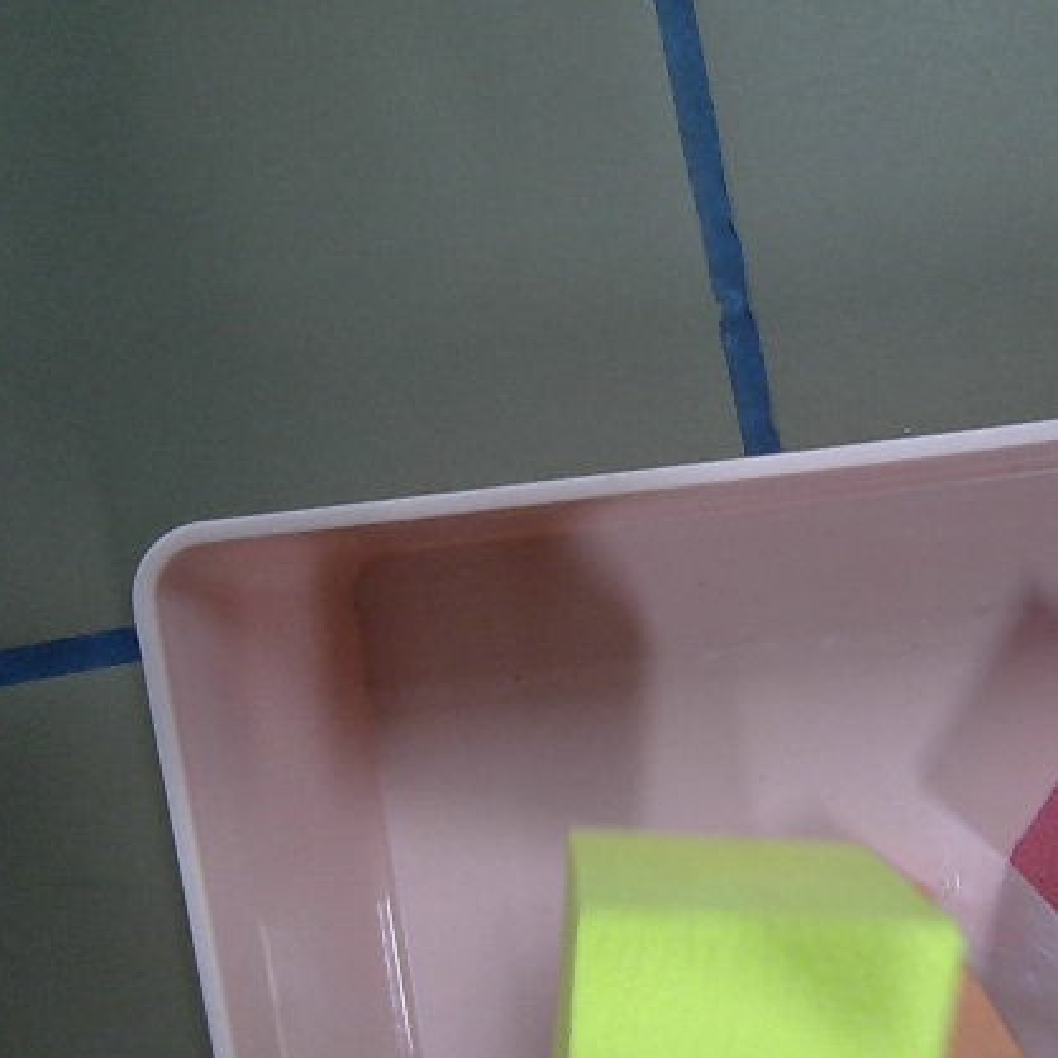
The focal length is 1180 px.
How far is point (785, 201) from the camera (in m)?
0.318
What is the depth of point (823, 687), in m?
0.328
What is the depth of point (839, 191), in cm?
31.8
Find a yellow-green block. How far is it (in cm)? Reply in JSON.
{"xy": [758, 1008], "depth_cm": 16.3}
